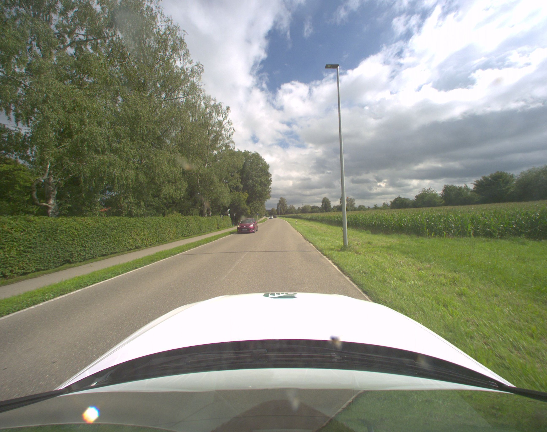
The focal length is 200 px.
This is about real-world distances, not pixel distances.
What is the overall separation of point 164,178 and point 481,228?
893 inches

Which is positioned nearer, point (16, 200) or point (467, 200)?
point (16, 200)

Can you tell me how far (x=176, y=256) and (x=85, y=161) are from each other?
7142 millimetres

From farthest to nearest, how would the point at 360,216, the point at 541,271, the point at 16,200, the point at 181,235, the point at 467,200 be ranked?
the point at 467,200 → the point at 360,216 → the point at 181,235 → the point at 16,200 → the point at 541,271

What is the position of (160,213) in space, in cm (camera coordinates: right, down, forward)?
(-1239, -13, 2164)

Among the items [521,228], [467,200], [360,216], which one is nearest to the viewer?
[521,228]

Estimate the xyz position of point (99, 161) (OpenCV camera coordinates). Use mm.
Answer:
(-9133, -2676, 10502)

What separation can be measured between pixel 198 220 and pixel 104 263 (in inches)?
609

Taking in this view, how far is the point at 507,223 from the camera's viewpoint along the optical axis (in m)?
13.7

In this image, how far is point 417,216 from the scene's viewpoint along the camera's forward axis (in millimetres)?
14154

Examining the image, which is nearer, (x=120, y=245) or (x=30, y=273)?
(x=30, y=273)

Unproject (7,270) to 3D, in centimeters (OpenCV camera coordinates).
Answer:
(-1014, 207, 769)

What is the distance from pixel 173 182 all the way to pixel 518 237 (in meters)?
27.1

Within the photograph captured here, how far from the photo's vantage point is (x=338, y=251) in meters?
8.13

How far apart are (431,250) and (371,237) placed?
5.67 m

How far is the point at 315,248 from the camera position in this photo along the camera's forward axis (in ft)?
30.8

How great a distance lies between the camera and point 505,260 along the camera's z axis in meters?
6.23

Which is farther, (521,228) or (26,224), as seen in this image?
(521,228)

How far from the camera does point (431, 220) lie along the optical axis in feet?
45.3

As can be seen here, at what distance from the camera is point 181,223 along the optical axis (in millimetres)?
21690

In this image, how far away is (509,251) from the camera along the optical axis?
8.41m

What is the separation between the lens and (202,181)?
32568 millimetres

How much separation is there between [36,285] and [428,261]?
1326 centimetres
